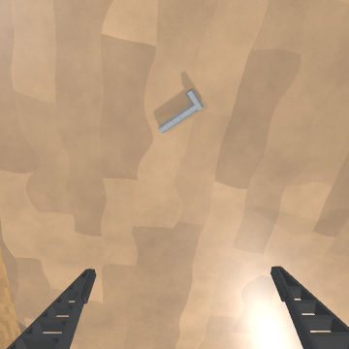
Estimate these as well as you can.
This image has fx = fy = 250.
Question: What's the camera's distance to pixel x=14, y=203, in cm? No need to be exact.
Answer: 26 centimeters

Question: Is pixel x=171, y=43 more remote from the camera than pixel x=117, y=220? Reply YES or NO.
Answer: NO

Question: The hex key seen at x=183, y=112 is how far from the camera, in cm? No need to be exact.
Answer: 21 centimeters

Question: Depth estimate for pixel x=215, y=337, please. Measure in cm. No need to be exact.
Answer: 36 centimeters

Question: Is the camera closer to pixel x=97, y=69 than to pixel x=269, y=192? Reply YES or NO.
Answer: YES

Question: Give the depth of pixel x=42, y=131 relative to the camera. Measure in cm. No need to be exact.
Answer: 22 centimeters

